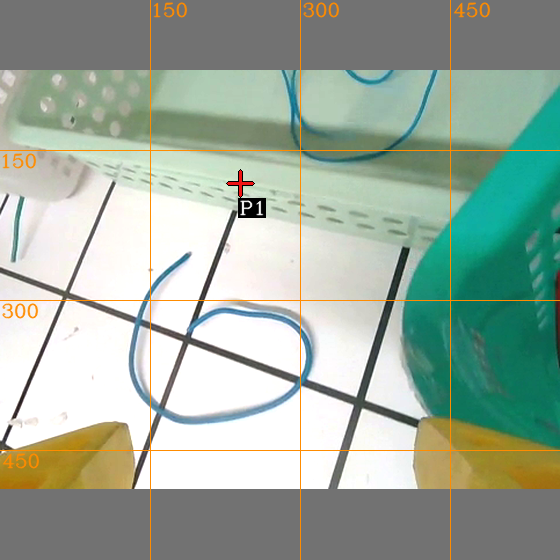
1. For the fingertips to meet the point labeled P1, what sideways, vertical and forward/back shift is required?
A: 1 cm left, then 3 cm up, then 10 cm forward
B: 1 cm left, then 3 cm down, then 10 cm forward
A
